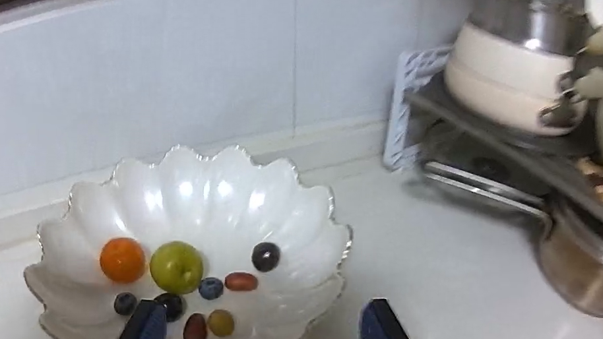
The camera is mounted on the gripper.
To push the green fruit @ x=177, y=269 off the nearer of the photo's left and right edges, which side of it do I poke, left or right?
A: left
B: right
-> B
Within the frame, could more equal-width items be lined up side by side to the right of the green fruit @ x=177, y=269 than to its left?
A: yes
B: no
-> A
